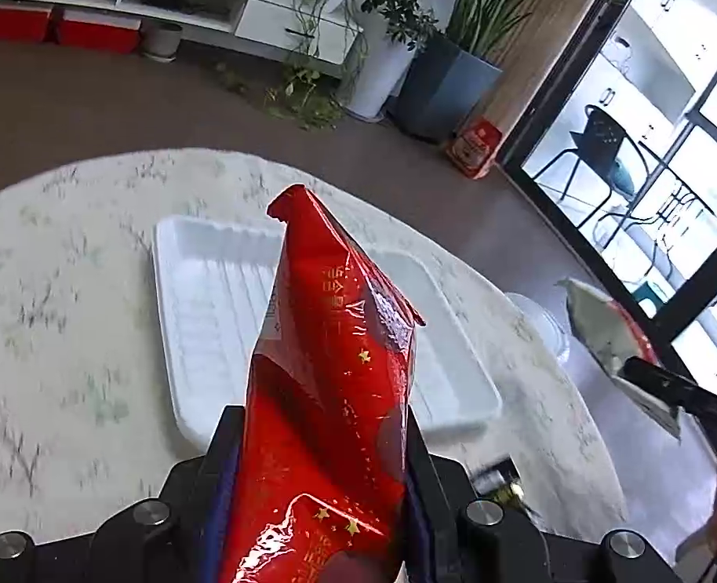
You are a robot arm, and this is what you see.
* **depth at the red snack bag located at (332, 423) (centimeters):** 9
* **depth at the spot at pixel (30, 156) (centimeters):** 106
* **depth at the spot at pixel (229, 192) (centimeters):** 49
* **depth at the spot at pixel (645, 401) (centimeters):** 32
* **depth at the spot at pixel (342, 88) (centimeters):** 220
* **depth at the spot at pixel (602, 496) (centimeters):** 44
